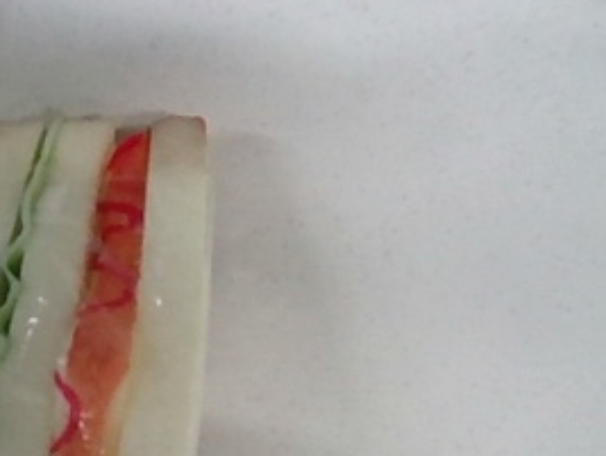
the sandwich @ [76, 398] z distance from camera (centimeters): 13.2
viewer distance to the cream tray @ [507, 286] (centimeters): 20.5
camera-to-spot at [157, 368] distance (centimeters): 13.9
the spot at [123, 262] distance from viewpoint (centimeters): 14.6
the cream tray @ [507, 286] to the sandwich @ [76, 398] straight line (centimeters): 10.8
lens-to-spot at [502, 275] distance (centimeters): 20.4
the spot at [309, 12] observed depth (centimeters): 18.7
